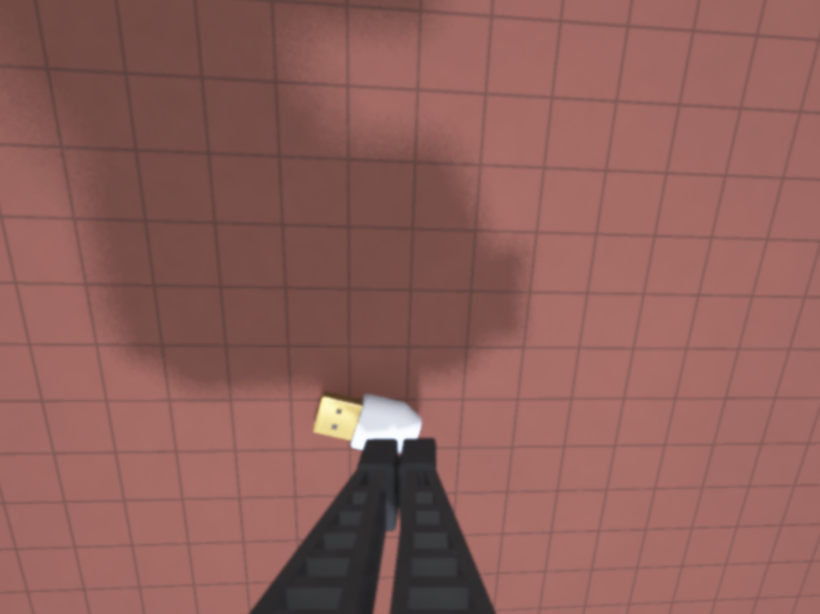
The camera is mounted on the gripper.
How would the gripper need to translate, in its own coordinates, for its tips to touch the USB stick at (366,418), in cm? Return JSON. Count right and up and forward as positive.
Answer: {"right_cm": -1.2, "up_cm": 0.3, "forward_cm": 2.5}
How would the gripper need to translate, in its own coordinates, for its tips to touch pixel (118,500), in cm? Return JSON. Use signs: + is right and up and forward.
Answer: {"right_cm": -9.1, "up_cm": -2.7, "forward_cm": 2.8}
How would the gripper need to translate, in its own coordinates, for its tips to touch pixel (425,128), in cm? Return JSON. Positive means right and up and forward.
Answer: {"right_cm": 0.5, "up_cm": 8.3, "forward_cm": 2.6}
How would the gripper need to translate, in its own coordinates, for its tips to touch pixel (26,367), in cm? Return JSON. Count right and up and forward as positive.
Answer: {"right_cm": -10.7, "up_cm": 1.9, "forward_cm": 2.1}
